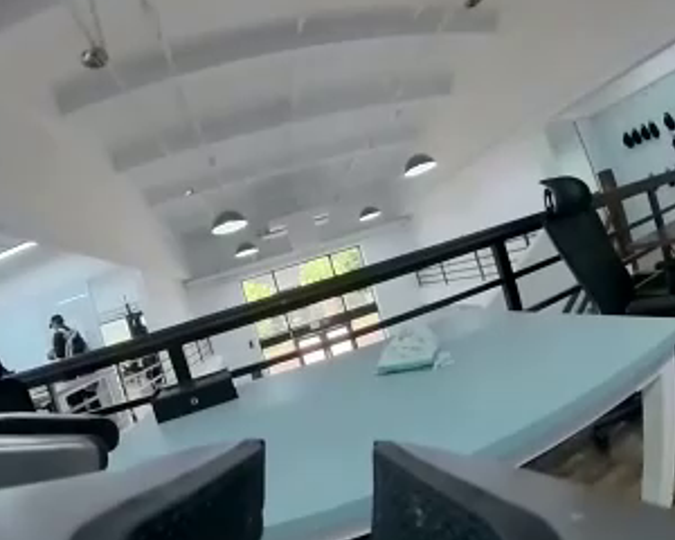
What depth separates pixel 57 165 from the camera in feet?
10.79

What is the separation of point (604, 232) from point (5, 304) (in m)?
7.23

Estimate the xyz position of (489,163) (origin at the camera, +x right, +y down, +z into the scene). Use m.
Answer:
(2.731, -1.905, 5.722)

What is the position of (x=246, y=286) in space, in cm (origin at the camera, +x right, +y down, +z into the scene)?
(-190.7, 35.6, 693.6)

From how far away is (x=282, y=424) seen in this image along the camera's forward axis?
0.67 metres

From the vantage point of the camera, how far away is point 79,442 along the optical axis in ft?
0.47

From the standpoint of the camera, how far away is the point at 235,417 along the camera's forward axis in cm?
78.3

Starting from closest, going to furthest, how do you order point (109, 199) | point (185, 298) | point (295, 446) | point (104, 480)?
point (104, 480) < point (295, 446) < point (109, 199) < point (185, 298)

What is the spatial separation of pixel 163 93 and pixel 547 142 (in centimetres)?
542.9

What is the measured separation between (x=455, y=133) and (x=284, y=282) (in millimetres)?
4517

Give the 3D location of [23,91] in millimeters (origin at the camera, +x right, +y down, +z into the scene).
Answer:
(-3306, -1940, 2520)

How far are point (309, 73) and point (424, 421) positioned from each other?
475.1 cm

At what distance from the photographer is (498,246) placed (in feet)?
4.86

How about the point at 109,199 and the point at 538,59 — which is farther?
the point at 109,199

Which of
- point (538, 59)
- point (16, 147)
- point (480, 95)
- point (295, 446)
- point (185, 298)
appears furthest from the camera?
point (185, 298)

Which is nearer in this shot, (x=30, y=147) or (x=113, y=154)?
(x=30, y=147)

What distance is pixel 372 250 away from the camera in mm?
7556

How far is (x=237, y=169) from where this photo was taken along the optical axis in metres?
5.72

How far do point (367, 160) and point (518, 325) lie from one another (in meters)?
6.50

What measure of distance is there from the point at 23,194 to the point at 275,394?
153.40 inches

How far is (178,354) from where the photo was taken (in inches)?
46.41

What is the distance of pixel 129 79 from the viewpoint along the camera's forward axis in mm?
3142

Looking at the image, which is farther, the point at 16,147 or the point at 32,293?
the point at 32,293
